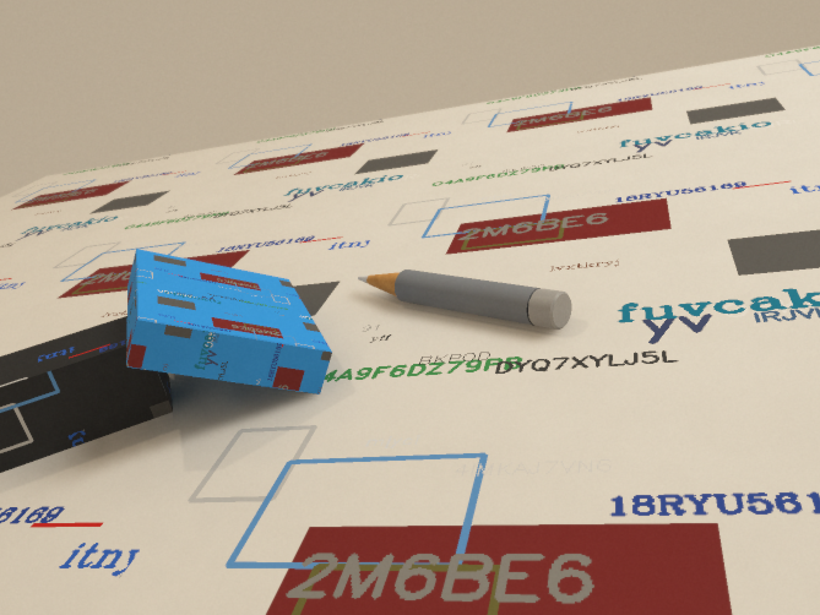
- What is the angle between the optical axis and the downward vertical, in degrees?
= 66
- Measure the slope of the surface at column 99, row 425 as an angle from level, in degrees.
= 90
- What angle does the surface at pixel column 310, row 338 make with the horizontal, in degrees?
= 31
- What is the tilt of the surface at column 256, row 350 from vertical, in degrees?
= 0
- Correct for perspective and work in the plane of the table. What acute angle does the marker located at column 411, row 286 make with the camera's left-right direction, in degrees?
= 42
